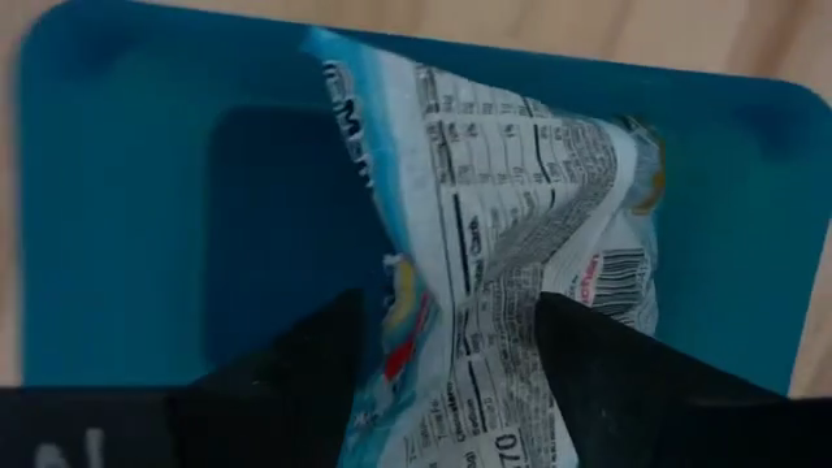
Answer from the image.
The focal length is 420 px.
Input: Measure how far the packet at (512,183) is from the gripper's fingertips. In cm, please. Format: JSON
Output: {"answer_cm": 3.7}
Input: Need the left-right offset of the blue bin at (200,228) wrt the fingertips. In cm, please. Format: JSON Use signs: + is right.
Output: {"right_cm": -9.1}
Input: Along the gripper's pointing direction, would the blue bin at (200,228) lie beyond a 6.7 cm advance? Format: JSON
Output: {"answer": false}
